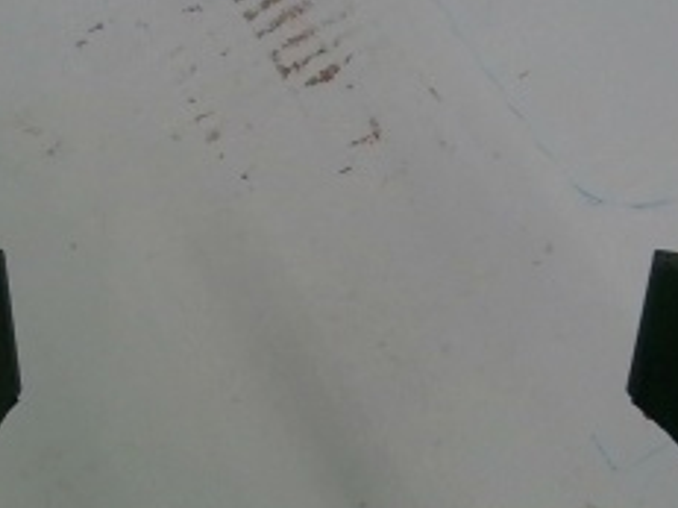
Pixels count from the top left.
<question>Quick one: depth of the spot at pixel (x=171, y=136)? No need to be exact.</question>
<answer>26 cm.</answer>
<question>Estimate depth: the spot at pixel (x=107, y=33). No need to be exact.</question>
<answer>27 cm.</answer>
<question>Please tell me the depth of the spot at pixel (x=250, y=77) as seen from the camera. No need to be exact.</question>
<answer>27 cm.</answer>
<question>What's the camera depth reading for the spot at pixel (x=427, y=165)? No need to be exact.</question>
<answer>27 cm.</answer>
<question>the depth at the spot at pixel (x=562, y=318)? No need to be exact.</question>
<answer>26 cm.</answer>
